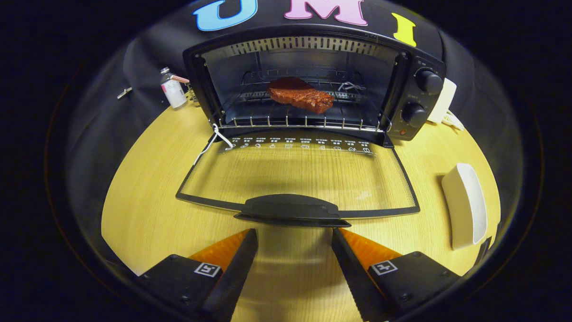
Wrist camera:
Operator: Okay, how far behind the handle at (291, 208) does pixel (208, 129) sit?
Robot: 17.5 cm
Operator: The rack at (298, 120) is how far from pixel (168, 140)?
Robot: 31.6 cm
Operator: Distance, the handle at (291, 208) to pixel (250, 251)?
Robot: 5.9 cm
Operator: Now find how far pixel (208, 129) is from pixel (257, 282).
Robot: 31.5 cm
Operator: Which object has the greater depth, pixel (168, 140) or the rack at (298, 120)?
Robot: pixel (168, 140)
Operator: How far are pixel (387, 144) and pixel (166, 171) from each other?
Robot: 36.3 cm
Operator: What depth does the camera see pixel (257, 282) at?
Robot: 10.7 cm
